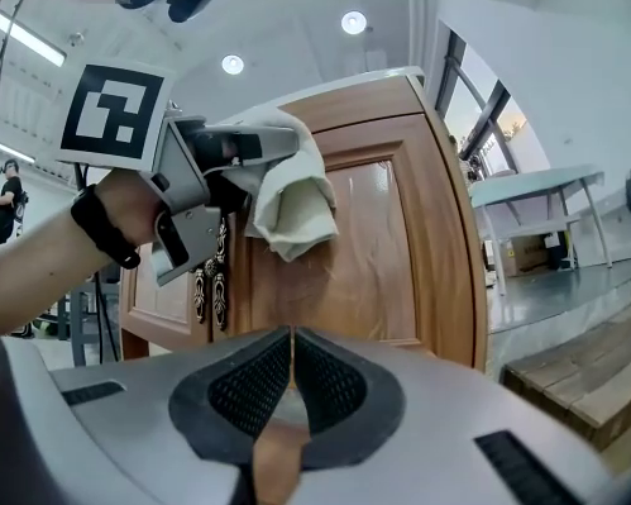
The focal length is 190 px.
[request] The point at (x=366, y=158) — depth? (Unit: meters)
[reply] The camera is 0.193 m from the point at (x=366, y=158).
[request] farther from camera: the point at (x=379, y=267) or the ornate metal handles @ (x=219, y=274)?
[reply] The ornate metal handles @ (x=219, y=274) is deeper.
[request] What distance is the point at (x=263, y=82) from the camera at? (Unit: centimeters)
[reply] Looks like 437.5 cm.
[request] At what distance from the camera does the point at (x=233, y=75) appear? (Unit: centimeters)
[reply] About 383.4 cm from the camera.
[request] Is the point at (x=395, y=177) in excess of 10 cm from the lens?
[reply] yes
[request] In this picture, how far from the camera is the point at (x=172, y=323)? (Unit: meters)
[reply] I'd say 0.261 m.
